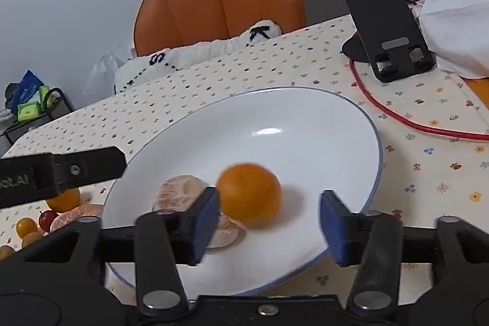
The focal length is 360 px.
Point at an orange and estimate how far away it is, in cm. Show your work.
Position in the image: (250, 191)
Edges: (248, 163), (248, 226)
Size in pixels = 226 − 163 = 63 px
Real size ≈ 4.2 cm
Depth = focal length × real size ÷ size in pixels = 360 × 4.2 ÷ 63 = 24.0 cm
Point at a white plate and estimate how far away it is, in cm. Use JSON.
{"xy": [315, 138], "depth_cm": 27.5}
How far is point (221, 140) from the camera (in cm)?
31.5
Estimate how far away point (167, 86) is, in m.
0.521
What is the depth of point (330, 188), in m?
0.235
